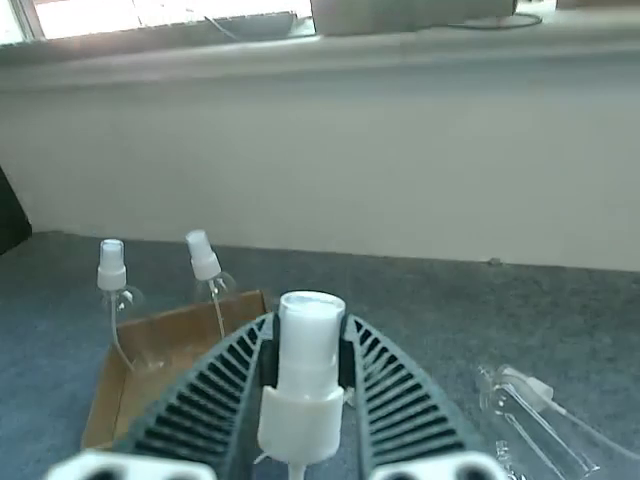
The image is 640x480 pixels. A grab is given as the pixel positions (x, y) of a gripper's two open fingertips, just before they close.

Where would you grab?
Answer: [[493, 387], [560, 399]]

